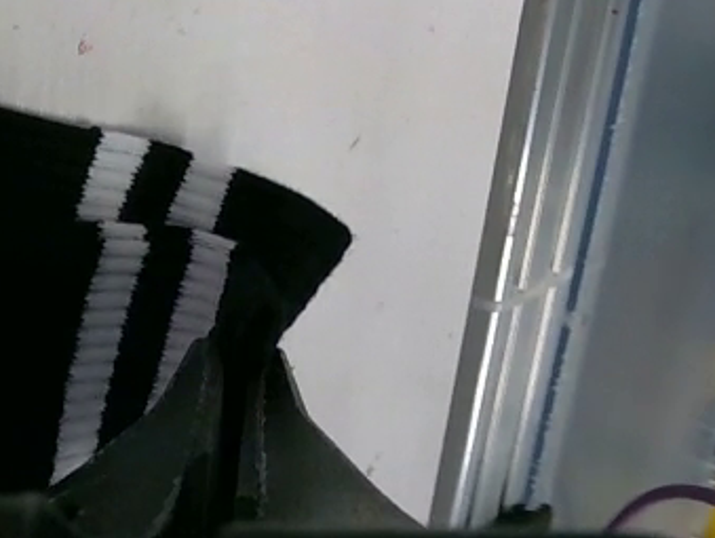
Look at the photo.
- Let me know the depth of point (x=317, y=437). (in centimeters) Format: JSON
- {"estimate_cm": 9.9}
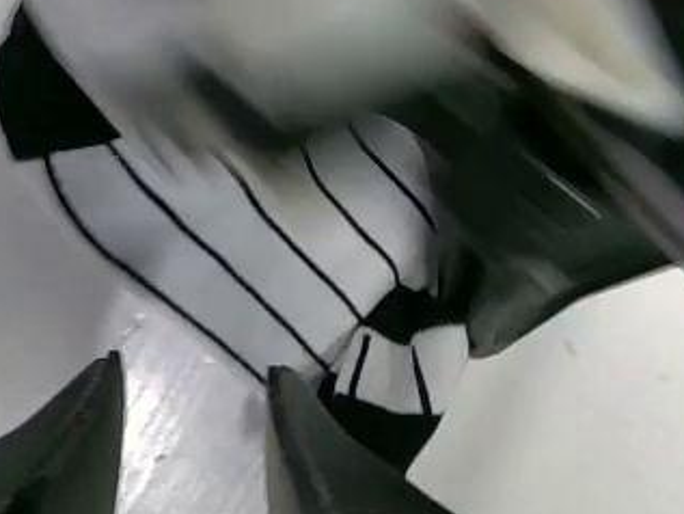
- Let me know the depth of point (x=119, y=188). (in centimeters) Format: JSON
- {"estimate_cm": 20.6}
